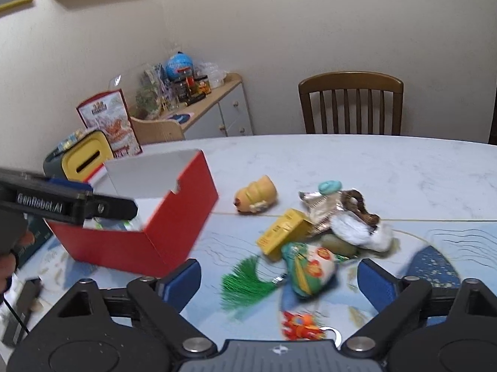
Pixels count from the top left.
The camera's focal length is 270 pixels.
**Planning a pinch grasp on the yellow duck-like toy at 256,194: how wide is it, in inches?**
2 inches

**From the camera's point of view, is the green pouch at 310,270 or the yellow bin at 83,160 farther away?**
the yellow bin

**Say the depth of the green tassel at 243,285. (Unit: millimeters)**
385 millimeters

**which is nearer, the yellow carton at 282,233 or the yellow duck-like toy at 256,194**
the yellow carton

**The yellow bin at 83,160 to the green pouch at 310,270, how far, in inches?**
29 inches

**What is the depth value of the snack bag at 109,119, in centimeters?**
75 centimeters

